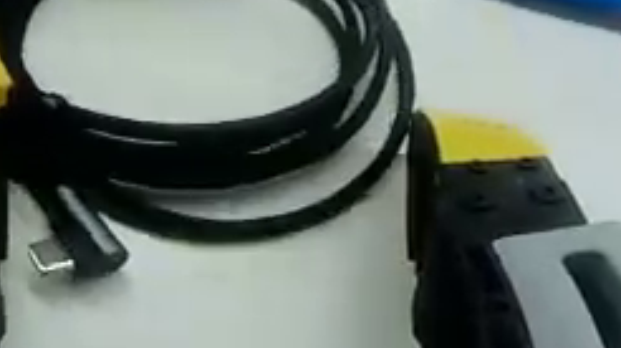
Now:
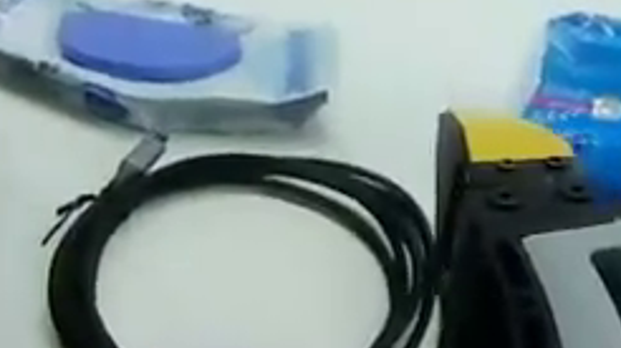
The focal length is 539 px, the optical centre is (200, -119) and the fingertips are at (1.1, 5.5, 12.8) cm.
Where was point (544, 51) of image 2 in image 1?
out of view
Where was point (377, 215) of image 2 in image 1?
out of view
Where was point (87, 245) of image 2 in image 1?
[19, 0]
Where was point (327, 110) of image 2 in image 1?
out of view
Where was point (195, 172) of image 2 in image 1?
out of view
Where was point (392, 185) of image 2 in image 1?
out of view
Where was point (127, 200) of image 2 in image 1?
out of view
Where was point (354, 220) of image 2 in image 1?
out of view
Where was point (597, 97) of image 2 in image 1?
out of view
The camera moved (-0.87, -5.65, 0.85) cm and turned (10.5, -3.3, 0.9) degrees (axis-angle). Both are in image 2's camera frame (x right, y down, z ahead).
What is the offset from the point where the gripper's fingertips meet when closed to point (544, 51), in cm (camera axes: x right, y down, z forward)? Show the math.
Match in image 1: out of view, so can't triangulate
Depth by eye ≈ 20.3 cm
Right of the camera ≈ 15.9 cm
Down from the camera ≈ 7.9 cm
Offset = (right, down, depth) - fingertips = (15.9, 7.9, 20.3) - (1.1, 5.5, 12.8) = (14.8, 2.4, 7.5) cm
Between the fingers? no
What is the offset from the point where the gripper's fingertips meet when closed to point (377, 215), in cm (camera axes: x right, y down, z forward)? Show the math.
Match in image 1: out of view, so can't triangulate
Depth by eye ≈ 16.7 cm
Right of the camera ≈ 6.7 cm
Down from the camera ≈ 12.7 cm
Offset = (right, down, depth) - fingertips = (6.7, 12.7, 16.7) - (1.1, 5.5, 12.8) = (5.6, 7.2, 3.9) cm
Between the fingers? no
